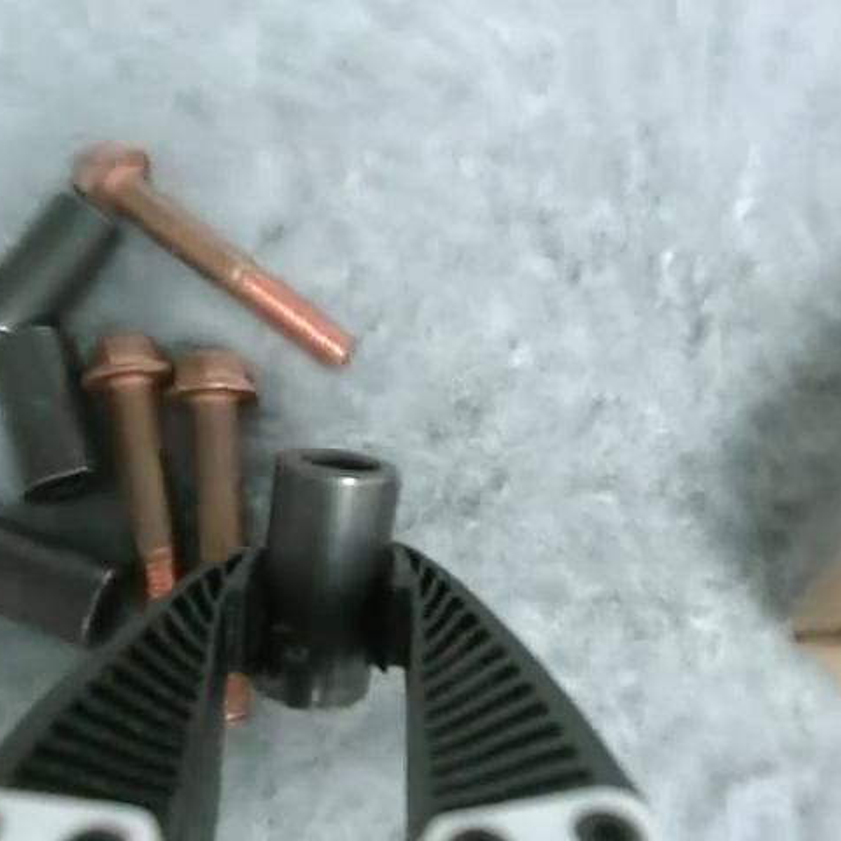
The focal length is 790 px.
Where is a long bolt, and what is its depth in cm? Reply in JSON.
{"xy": [113, 170], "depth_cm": 17.4}
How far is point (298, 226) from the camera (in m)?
0.18
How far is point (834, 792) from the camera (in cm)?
14.2
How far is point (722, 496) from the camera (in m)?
0.16
